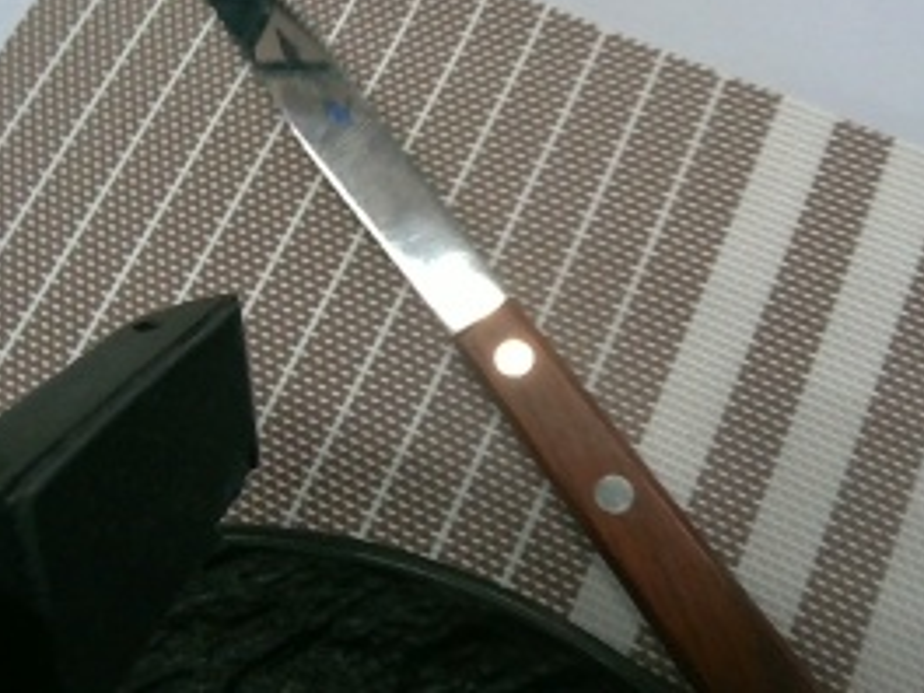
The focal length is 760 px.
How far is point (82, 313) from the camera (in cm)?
14.2
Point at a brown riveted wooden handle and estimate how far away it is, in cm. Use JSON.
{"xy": [733, 656], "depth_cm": 11.5}
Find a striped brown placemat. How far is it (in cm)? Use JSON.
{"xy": [782, 274], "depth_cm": 13.9}
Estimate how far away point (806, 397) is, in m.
0.133
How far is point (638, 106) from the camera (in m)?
0.149
